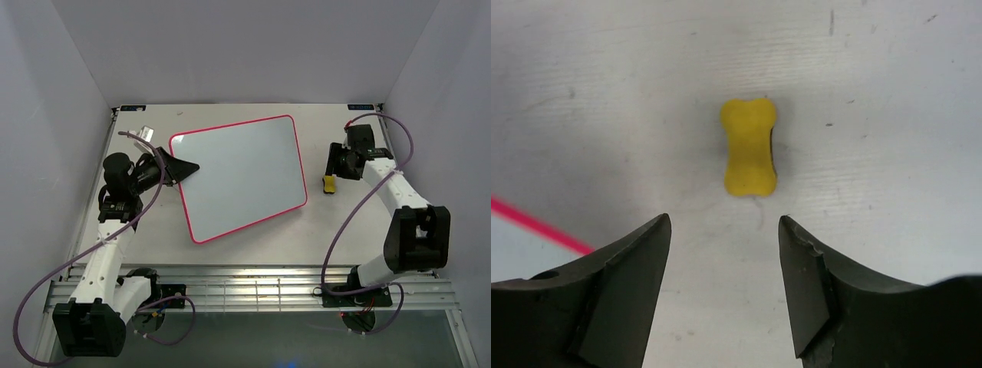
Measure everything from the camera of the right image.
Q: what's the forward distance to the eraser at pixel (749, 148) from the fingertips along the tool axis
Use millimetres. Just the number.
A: 80
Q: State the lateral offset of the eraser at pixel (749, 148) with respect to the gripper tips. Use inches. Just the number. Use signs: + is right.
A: 0.6
